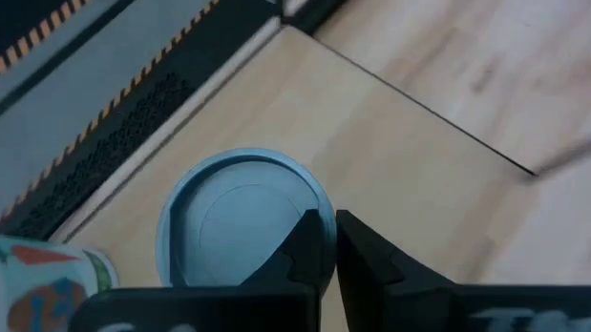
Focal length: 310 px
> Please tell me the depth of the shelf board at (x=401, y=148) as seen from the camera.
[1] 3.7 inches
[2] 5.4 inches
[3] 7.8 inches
3
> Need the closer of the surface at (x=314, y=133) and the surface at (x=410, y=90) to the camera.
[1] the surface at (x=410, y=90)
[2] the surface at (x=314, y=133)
2
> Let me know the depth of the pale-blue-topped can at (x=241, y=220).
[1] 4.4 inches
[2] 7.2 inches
1
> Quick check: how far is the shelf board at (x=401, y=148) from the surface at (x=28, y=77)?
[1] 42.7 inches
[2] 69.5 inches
2
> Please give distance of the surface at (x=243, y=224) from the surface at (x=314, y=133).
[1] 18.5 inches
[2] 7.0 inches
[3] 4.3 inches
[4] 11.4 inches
3
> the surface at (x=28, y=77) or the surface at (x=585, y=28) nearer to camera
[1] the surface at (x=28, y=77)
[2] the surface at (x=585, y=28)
2
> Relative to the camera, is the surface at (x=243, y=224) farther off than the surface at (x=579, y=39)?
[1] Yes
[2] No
2
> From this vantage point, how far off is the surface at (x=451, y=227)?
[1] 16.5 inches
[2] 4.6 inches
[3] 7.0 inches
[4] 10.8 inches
3
